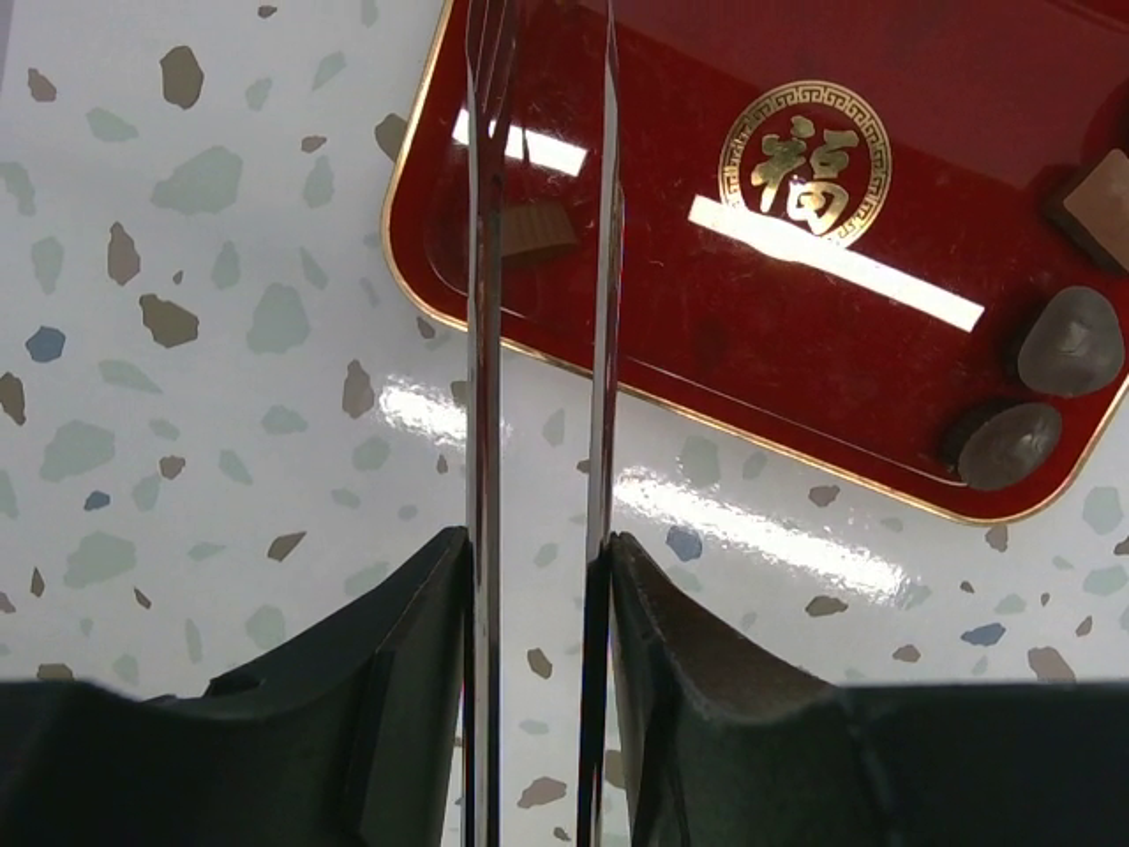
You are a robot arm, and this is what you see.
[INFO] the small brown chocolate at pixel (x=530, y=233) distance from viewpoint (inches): 8.2
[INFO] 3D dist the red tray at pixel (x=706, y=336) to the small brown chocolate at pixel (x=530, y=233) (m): 0.070
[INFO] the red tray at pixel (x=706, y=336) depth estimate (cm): 23.5
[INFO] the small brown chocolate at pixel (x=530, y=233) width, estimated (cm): 2.1
